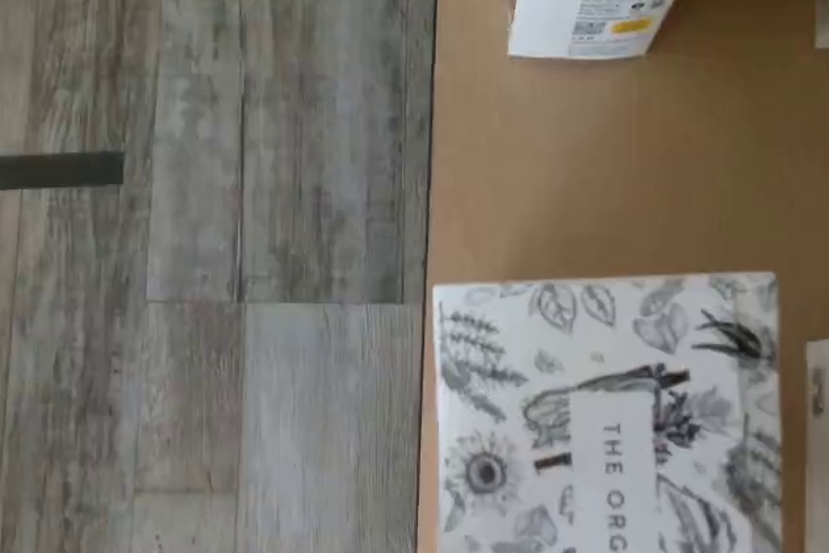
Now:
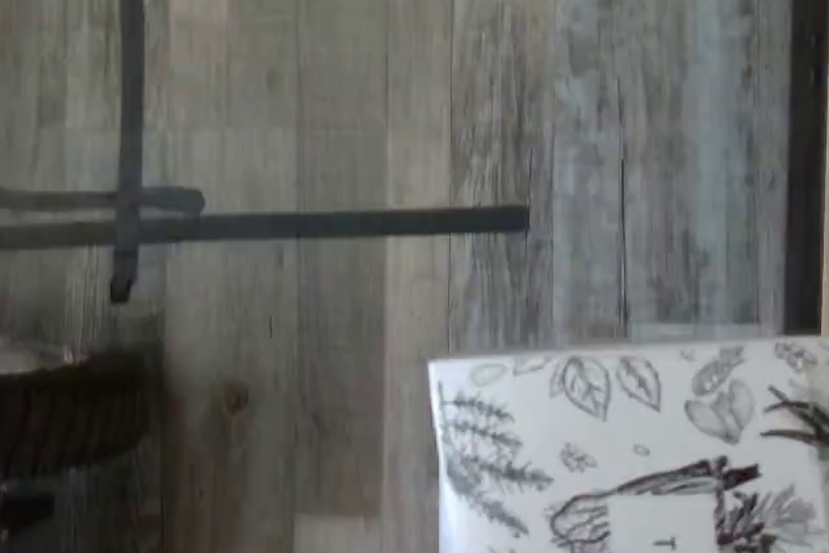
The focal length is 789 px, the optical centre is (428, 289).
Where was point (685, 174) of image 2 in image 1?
[318, 115]
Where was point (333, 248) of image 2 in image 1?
out of view
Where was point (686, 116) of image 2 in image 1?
[320, 44]
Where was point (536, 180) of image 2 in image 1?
[135, 120]
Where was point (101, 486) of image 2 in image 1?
out of view
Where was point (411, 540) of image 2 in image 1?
out of view
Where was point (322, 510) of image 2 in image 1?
out of view
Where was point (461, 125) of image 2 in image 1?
[46, 51]
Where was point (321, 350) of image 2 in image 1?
out of view
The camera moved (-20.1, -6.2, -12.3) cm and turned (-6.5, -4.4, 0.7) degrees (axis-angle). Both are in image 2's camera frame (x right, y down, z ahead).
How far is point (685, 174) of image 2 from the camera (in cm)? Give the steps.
In image 1: (318, 115)
Lens distortion: small
Corrected for the turn = (318, 115) rotated by (6.5, 4.4, -0.7) degrees = (374, 21)
Disparity in x = 374 - 685 = -311 px
Pixels from centre = 374 - 428 = -54 px
Depth = (focal length · move right - pixels from centre · move ahead) / disparity = (789 · (-20.1) - (-54) · (-12.3)) / (-311) = (-15858.9 - 664.2) / (-311) = -16523.1 / (-311) = 53.1 cm
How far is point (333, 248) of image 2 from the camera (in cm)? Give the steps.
In image 1: out of view, so can't triangulate
Estimated depth ≈ 57.0 cm
